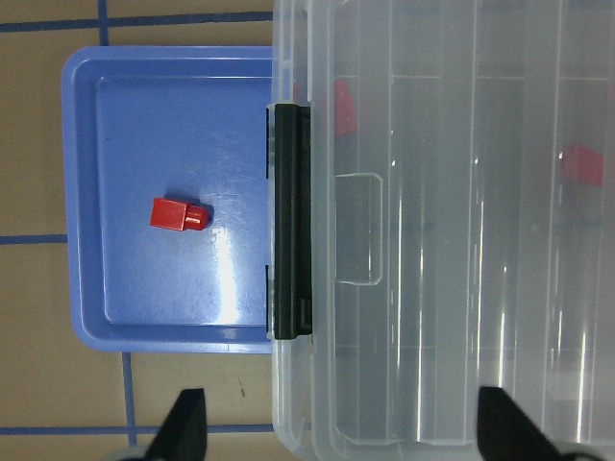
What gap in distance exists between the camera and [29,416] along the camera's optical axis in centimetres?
54.1

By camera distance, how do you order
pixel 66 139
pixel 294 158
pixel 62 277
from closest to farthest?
1. pixel 294 158
2. pixel 66 139
3. pixel 62 277

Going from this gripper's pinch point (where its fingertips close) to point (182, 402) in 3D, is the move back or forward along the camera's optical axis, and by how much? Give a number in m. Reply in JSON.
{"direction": "back", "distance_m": 0.028}

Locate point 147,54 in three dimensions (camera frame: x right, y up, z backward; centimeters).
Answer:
(-17.4, 18.6, -47.0)

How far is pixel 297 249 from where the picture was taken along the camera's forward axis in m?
0.337

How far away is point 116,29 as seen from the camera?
49.4 cm

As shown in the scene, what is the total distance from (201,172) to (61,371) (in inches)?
11.66

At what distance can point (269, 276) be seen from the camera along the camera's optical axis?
0.352 m

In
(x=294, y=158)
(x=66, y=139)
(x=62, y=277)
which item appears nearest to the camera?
(x=294, y=158)

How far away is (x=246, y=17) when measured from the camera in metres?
0.489

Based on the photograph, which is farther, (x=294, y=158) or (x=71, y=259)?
(x=71, y=259)

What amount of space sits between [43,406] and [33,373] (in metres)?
0.044

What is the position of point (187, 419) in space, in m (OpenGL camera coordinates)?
(-0.035, -0.053, -0.125)

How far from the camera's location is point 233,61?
47.3 centimetres

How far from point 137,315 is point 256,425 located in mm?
193

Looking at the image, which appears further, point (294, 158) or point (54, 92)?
point (54, 92)

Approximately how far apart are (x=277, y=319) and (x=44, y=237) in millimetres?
341

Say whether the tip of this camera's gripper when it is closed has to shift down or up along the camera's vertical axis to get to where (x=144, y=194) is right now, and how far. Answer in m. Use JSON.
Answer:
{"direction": "up", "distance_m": 0.099}

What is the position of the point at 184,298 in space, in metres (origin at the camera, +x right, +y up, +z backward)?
(-0.148, -0.080, -0.521)

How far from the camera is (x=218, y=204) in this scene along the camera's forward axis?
0.509 m

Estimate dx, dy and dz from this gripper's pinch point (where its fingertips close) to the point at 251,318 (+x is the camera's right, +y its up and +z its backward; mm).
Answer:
(-83, -45, -362)

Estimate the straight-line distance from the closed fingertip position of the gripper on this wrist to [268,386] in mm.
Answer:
395

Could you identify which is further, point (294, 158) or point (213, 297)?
point (213, 297)

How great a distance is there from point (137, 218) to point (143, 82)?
154 millimetres

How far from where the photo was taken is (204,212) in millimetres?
497

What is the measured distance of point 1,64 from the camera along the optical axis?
1.644ft

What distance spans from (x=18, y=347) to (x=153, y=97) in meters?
0.341
